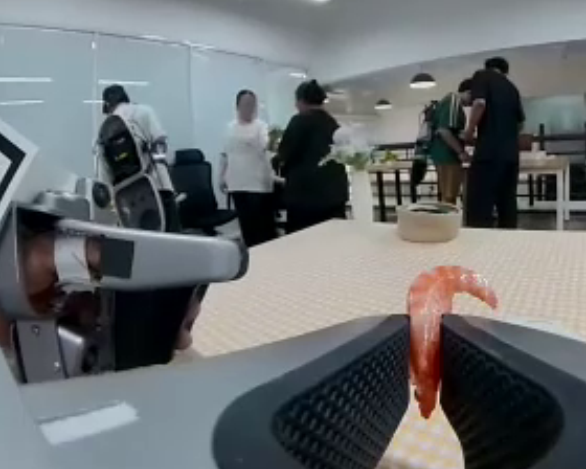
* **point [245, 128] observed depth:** 317.6 centimetres
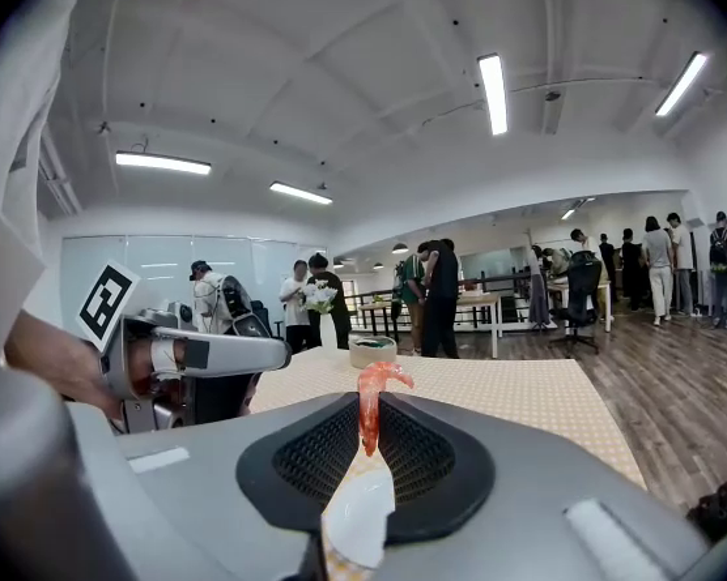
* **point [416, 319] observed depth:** 253.1 centimetres
